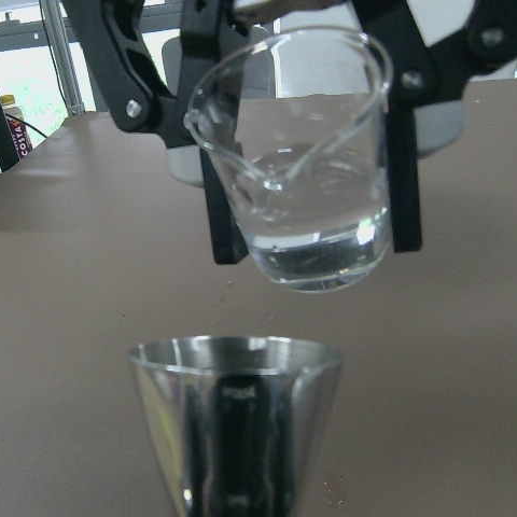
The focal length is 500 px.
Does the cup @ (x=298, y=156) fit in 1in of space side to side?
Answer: Nope
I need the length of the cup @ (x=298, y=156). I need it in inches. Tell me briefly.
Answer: I make the cup @ (x=298, y=156) about 2.6in.
